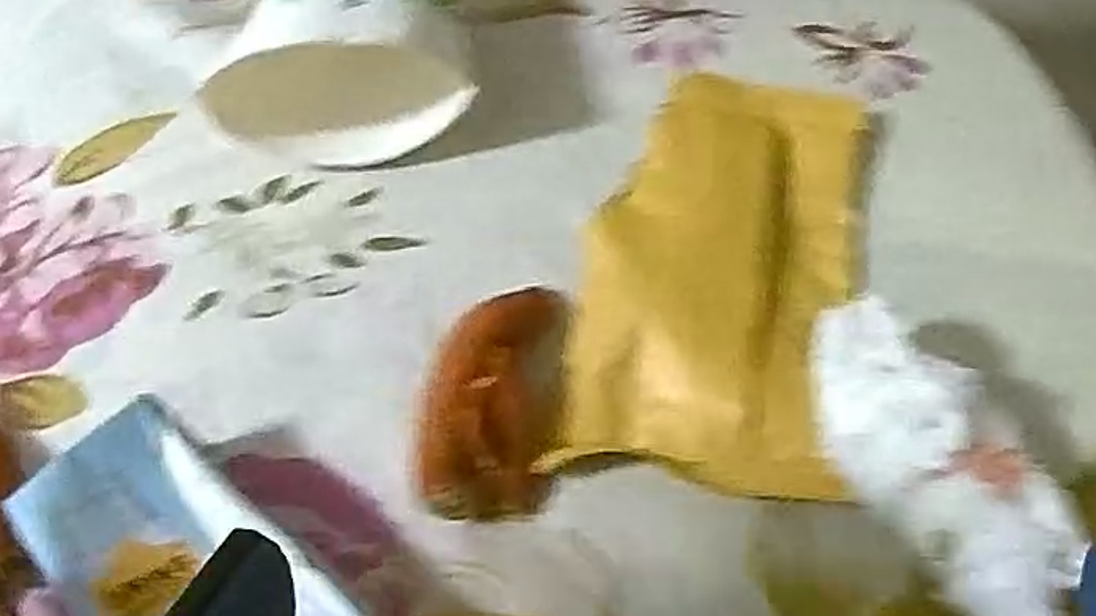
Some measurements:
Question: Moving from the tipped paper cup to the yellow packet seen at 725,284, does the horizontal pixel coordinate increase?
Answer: yes

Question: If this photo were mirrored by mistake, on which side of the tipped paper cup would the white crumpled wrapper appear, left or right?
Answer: left

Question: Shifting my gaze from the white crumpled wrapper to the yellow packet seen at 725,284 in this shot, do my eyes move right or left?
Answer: left

